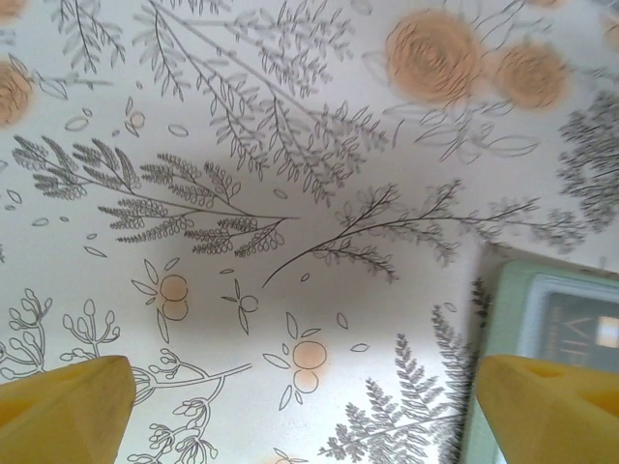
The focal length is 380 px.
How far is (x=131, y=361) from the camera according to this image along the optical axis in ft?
0.466

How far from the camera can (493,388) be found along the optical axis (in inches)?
3.58

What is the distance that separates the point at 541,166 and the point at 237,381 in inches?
5.83

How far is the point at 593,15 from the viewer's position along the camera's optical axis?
0.157m

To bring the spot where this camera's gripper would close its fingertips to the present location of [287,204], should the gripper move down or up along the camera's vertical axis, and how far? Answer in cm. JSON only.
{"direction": "up", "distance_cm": 4.5}

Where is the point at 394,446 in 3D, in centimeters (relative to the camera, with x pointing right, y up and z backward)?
(3.1, -8.2, -14.4)

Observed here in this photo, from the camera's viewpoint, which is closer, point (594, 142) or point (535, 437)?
point (535, 437)

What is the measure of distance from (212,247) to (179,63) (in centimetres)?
7.5

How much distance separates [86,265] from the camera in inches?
5.65

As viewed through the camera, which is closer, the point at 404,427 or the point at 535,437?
the point at 535,437

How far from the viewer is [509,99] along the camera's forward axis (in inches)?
6.05

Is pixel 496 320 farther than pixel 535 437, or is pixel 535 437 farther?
pixel 496 320

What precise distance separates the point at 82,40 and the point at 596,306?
22.4 centimetres

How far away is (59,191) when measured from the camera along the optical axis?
0.145 m

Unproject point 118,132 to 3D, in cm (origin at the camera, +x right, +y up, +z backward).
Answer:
(-7.6, 3.9, -14.7)

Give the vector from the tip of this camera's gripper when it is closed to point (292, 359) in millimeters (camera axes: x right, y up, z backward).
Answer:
(-10, -14, -51)

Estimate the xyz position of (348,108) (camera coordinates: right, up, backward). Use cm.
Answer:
(1.4, 5.0, -15.1)

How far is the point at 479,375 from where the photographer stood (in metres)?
0.098

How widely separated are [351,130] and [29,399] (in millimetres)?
128

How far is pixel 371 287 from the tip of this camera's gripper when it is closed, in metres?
0.059

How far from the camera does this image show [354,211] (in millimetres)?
149

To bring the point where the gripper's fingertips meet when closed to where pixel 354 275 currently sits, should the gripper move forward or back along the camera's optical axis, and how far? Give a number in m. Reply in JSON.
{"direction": "forward", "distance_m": 0.053}

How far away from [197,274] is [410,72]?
117 mm

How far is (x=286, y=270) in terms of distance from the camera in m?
0.146

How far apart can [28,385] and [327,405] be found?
0.102m
